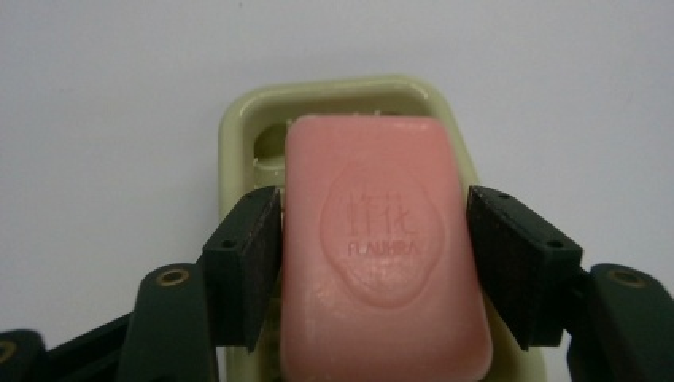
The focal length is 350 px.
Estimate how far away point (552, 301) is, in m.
0.07
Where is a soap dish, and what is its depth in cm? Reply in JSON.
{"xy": [239, 136], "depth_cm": 12.1}
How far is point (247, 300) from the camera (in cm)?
6.8
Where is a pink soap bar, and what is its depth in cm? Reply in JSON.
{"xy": [382, 255], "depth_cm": 7.5}
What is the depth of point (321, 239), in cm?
7.6
